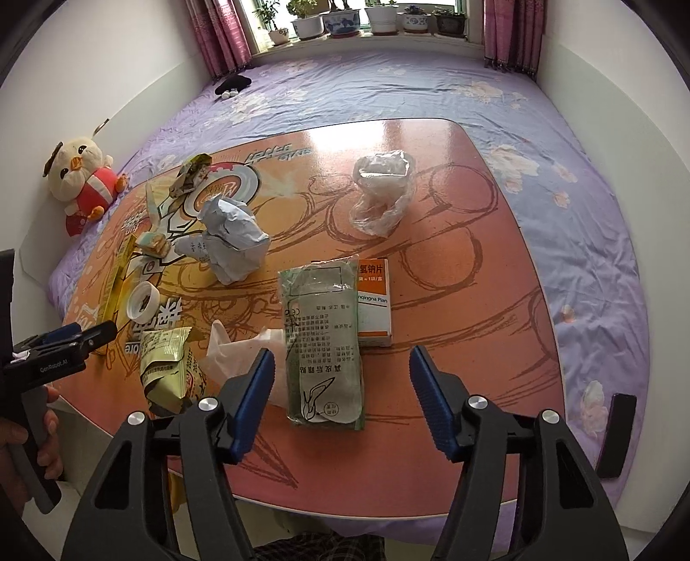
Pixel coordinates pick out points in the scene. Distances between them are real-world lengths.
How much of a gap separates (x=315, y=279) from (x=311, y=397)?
2.46 inches

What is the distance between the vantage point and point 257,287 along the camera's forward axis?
0.606 ft

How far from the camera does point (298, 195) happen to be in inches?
9.00

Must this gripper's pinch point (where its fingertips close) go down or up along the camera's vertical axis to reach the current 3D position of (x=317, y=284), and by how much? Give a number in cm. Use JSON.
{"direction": "up", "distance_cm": 3.7}

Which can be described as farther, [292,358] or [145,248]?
[145,248]

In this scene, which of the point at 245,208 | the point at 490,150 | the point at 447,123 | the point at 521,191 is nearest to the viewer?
the point at 245,208

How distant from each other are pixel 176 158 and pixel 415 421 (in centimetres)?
121.1

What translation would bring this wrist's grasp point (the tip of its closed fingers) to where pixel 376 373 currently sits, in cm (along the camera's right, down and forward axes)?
(1.6, 1.3, 1.2)

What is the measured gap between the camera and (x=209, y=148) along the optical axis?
2.769ft

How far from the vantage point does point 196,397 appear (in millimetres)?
106

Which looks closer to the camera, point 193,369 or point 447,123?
point 193,369

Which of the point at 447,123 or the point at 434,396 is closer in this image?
the point at 434,396

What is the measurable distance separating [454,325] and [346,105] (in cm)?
96.8

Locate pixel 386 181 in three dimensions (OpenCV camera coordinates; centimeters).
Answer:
(2.6, -6.4, 15.3)

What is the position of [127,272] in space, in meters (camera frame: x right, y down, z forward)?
(-0.252, -0.014, 0.230)

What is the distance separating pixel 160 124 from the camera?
1.104 m

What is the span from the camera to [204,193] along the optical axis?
26.9 cm

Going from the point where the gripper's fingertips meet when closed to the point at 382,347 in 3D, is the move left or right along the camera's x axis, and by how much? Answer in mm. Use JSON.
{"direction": "right", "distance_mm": 20}

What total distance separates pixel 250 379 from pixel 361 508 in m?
0.095

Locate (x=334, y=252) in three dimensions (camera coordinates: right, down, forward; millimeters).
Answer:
(-8, -23, 188)

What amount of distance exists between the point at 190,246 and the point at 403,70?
4.415ft

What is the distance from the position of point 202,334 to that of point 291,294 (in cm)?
8.5

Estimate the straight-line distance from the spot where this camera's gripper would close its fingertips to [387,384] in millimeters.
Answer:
30

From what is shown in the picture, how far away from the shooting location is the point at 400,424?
0.410 feet

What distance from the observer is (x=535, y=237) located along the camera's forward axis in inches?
17.13

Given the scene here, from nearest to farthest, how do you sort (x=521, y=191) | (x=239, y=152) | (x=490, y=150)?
1. (x=239, y=152)
2. (x=521, y=191)
3. (x=490, y=150)

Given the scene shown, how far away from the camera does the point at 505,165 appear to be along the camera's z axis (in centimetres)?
55.4
